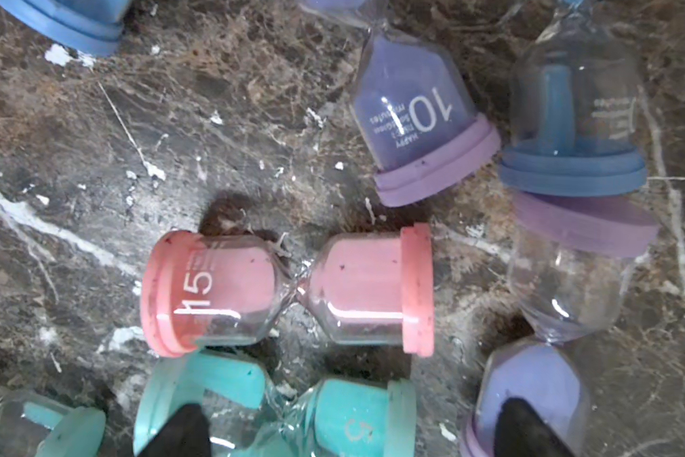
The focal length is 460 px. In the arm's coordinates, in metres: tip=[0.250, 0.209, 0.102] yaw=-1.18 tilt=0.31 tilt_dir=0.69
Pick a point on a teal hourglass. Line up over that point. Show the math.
Teal hourglass: pixel (357, 438)
Spot straight below the gripper: (370, 302)
Offset right in the picture: about -0.004 m
Offset up in the picture: about -0.052 m
Picture right, in the arm's axes = (cos(yaw), sin(yaw)) = (cos(-1.18), sin(-1.18)) = (0.381, -0.925)
Picture up, in the arm's axes = (-sin(yaw), cos(yaw)) = (0.925, 0.381)
Move = offset right * picture right + offset up * picture up = -0.004 * (0.381, -0.925) + (-0.052) * (0.925, 0.381) = (-0.050, -0.016) m
New position = tip + move = (0.250, 0.209) + (-0.050, -0.016) = (0.200, 0.193) m
Length of the move = sqrt((-0.050)^2 + (-0.016)^2) = 0.052 m
Lined up already (within 0.02 m)? 0.052 >= 0.02, so no
